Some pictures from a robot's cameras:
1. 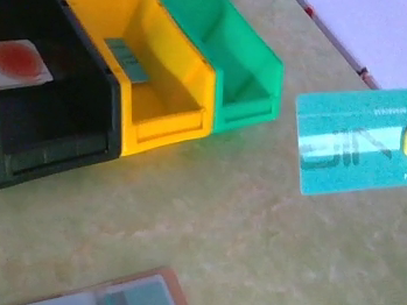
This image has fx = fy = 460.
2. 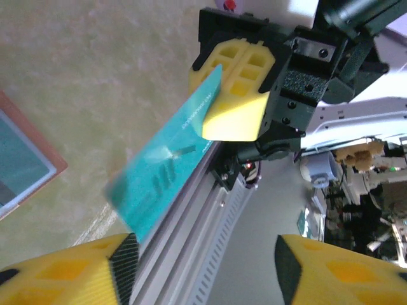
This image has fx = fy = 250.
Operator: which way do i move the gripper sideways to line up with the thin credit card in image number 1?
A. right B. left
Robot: A
